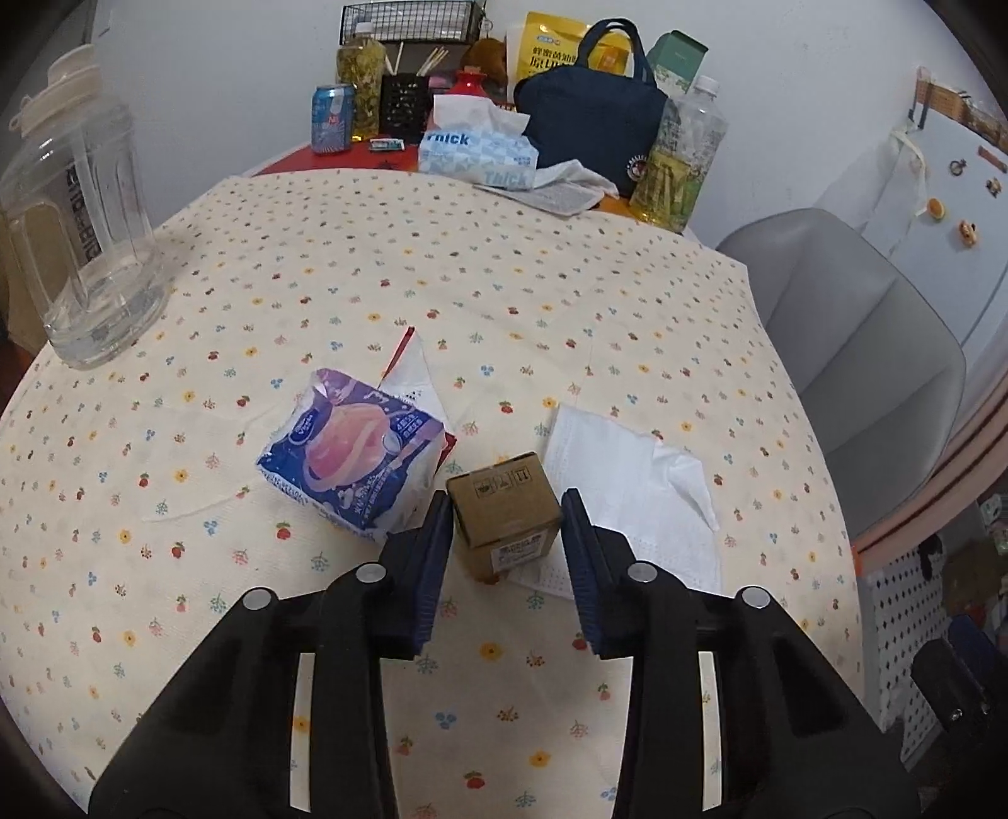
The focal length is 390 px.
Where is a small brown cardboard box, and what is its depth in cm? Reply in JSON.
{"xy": [505, 504], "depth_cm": 11.7}
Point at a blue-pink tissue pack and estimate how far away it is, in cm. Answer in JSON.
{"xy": [355, 453], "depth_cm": 13.6}
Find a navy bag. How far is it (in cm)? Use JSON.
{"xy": [596, 118], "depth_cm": 41.5}
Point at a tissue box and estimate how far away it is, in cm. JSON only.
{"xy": [481, 157], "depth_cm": 37.2}
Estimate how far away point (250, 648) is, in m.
0.049
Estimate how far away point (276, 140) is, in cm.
67.5
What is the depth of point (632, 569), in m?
0.077
